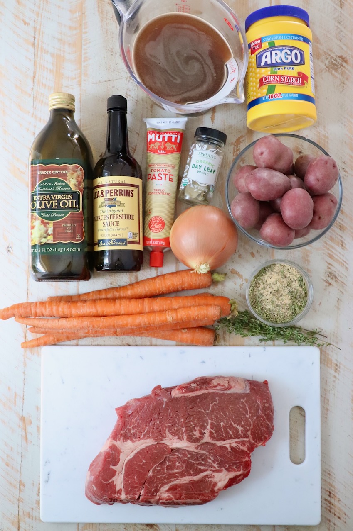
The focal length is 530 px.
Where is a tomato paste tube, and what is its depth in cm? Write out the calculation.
Position in the image: (161, 182)
Opposite edges: (155, 266), (166, 118)
Size in the image = √((166 − 155)² + (266 − 118)²) = 148 px
True size ≈ 21.1 cm
Distance from the camera = focal length × true size ÷ size in the image = 530 × 21.1 ÷ 148 = 75.6 cm
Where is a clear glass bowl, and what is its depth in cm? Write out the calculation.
Position in the image: (297, 151)
Opposite edges: (274, 135), (293, 248)
Size in the image = √((293 − 274)² + (248 − 135)²) = 115 px
True size ≈ 16.2 cm
Distance from the camera = focal length × true size ÷ size in the image = 530 × 16.2 ÷ 115 = 74.7 cm
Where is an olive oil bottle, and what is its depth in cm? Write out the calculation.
Position in the image: (61, 196)
Opposite edges: (60, 278), (61, 92)
Size in the image = √((61 − 60)² + (278 − 92)²) = 186 px
True size ≈ 25.0 cm
Distance from the camera = focal length × true size ÷ size in the image = 530 × 25.0 ÷ 186 = 71.2 cm
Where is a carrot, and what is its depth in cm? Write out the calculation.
Position in the image: (128, 320)
Opposite edges: (15, 320), (219, 313)
Size in the image = √((219 − 15)² + (320 − 313)²) = 204 px
True size ≈ 28.8 cm
Distance from the camera = focal length × true size ÷ size in the image = 530 × 28.8 ÷ 204 = 74.8 cm
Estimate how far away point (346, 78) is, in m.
0.785
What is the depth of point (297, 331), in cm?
76.2
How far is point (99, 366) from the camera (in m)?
0.766
